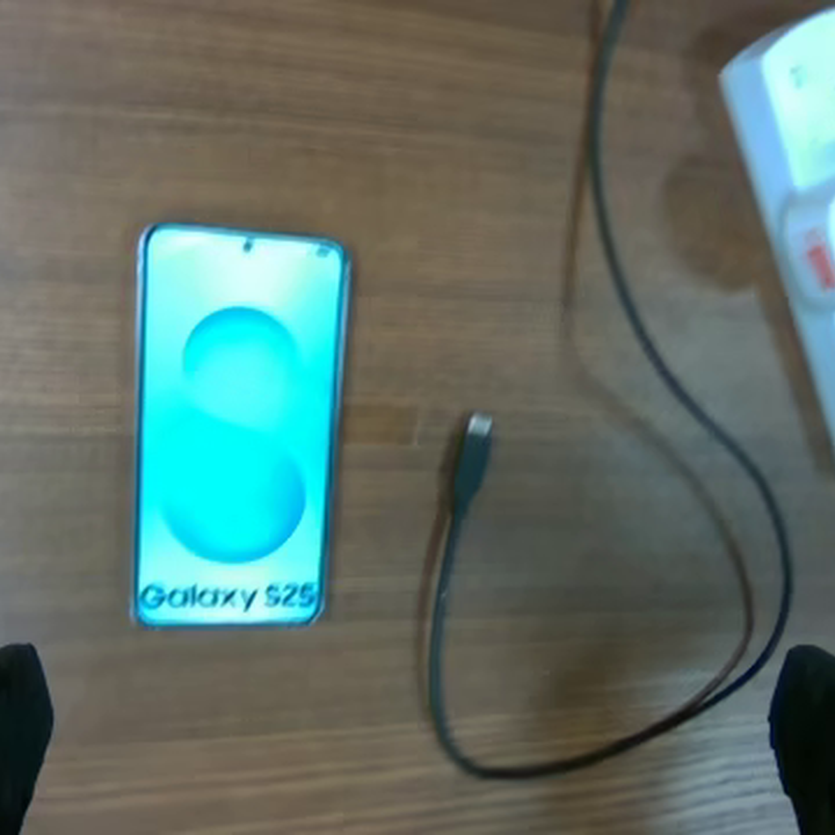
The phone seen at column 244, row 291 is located 7.7in from the end effector's fingertips.
